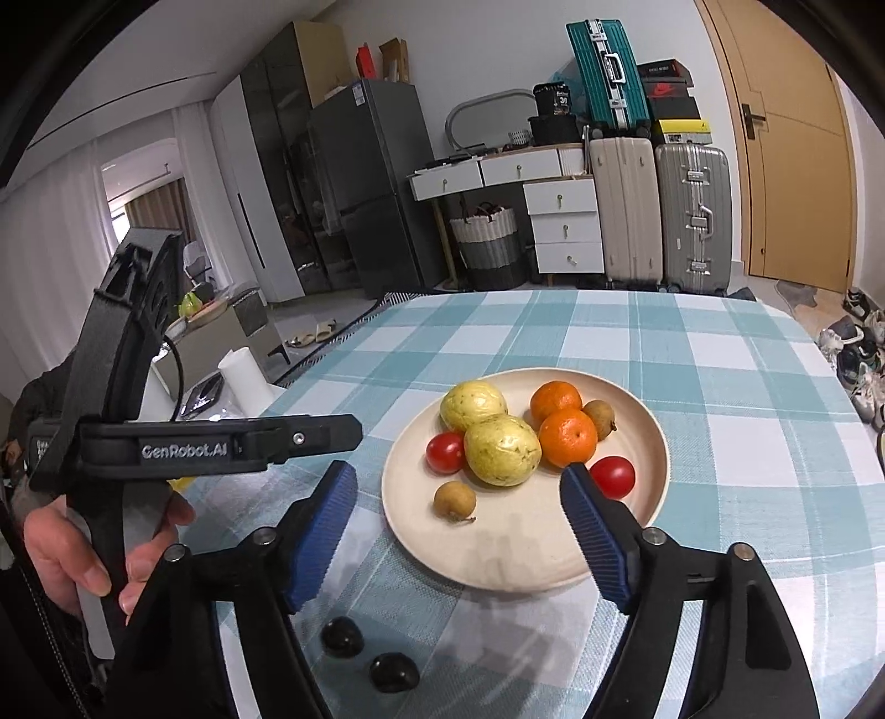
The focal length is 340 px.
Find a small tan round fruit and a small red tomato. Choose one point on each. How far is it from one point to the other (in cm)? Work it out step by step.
Small tan round fruit: pixel (453, 500), depth ≈ 20.6 cm
Small red tomato: pixel (443, 453), depth ≈ 24.6 cm
Offset in the image plane ≈ 2.4 cm
Depth offset = 24.6 - 20.6 = 4.0 cm
Total distance = √(offset in the image plane² + depth offset²) = √(2.4² + 4.0²) = 4.7 cm
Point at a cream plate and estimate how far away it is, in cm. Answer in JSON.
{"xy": [520, 545], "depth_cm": 19.3}
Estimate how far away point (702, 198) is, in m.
1.235
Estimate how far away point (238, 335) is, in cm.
113.9
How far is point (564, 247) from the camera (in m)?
1.766
